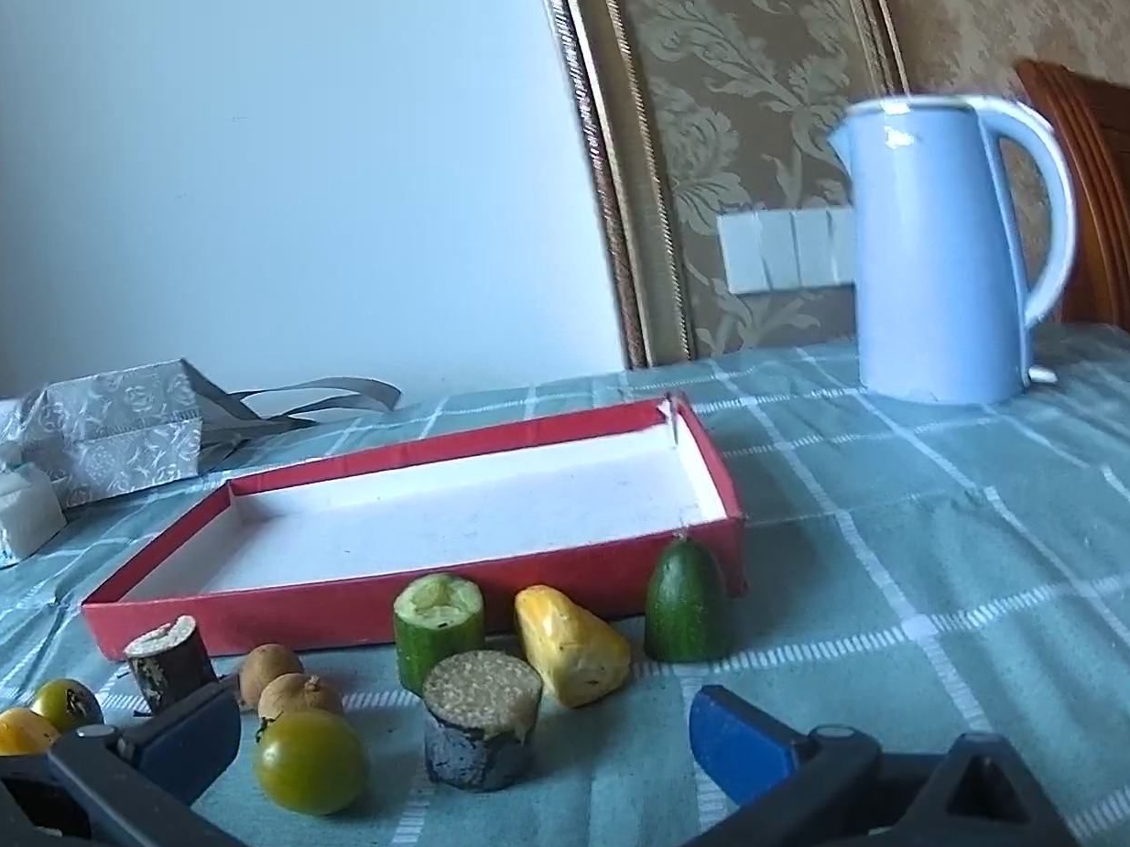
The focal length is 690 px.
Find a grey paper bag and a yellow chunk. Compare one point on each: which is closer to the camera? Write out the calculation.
Grey paper bag: pixel (104, 435), depth ≈ 61.8 cm
Yellow chunk: pixel (582, 658), depth ≈ 21.8 cm
Compare the depths: 21.8 < 61.8
Answer: yellow chunk
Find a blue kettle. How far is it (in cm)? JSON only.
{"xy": [949, 310], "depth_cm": 38.4}
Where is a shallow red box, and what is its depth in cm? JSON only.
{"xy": [303, 555], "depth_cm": 39.5}
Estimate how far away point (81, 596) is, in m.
0.420
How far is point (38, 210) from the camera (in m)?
0.838
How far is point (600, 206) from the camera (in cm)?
66.6
